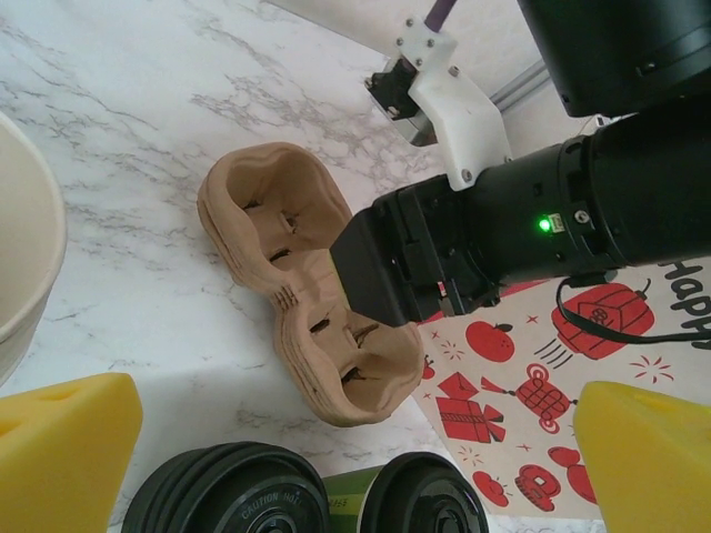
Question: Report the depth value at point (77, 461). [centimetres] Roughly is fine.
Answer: 8 centimetres

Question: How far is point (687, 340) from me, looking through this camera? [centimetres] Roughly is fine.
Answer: 26 centimetres

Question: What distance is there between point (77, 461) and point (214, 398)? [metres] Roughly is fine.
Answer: 0.24 metres

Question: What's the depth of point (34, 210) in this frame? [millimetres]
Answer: 118 millimetres

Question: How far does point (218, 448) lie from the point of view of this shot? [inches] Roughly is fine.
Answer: 9 inches

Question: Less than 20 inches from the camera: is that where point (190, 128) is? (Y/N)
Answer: Y

